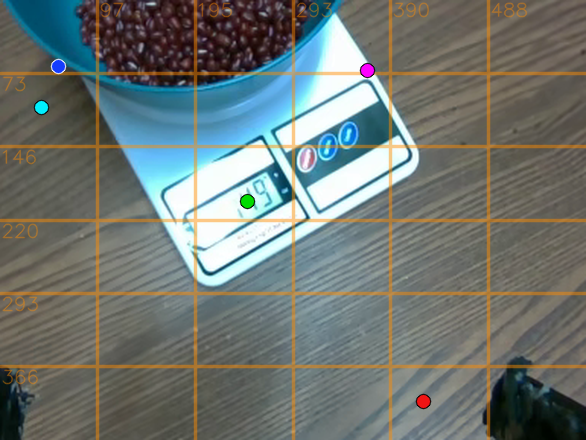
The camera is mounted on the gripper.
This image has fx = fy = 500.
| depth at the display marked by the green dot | 0.285 m |
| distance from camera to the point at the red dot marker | 0.293 m |
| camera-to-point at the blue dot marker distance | 0.307 m |
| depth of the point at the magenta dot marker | 0.301 m |
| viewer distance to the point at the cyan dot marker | 0.301 m |
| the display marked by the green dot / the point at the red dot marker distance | 0.156 m |
